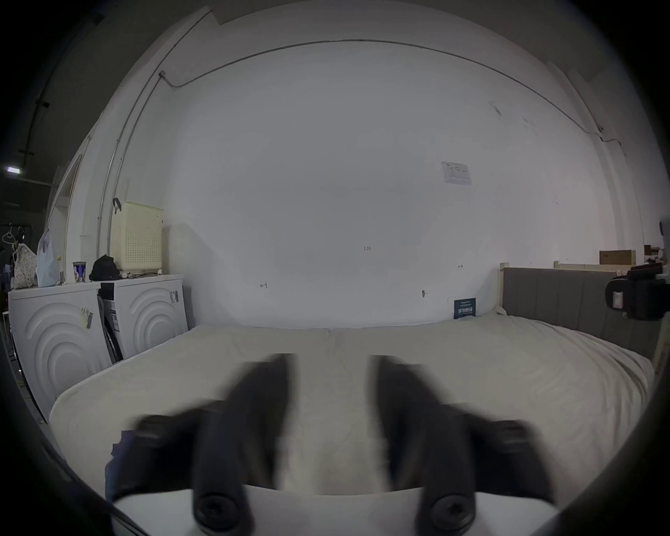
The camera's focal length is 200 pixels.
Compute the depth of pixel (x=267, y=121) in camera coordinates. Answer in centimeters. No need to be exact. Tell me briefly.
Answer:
Pixel (x=267, y=121) has a depth from the camera of 114 centimeters.
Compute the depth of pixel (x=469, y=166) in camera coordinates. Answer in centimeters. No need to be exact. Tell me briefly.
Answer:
Pixel (x=469, y=166) has a depth from the camera of 108 centimeters.
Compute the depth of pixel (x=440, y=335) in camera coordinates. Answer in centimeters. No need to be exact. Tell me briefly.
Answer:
Pixel (x=440, y=335) has a depth from the camera of 85 centimeters.
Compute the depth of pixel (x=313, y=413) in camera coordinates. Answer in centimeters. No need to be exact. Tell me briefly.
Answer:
Pixel (x=313, y=413) has a depth from the camera of 40 centimeters.
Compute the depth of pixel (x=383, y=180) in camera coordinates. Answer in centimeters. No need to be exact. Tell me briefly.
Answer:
Pixel (x=383, y=180) has a depth from the camera of 112 centimeters.
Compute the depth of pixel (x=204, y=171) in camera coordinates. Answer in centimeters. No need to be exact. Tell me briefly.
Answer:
Pixel (x=204, y=171) has a depth from the camera of 118 centimeters.
